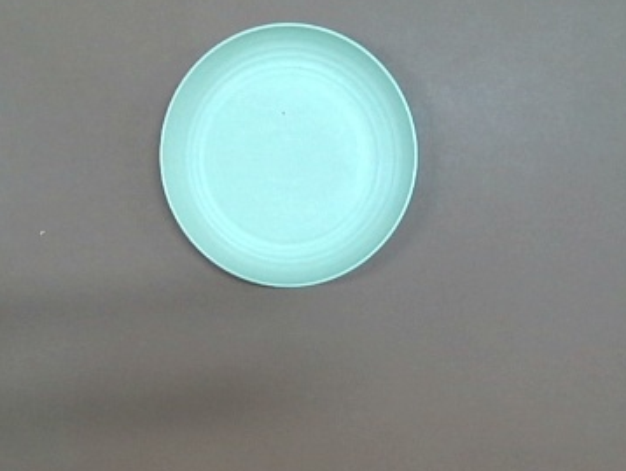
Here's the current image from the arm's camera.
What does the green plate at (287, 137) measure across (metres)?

0.226m

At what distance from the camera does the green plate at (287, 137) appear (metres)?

0.607m

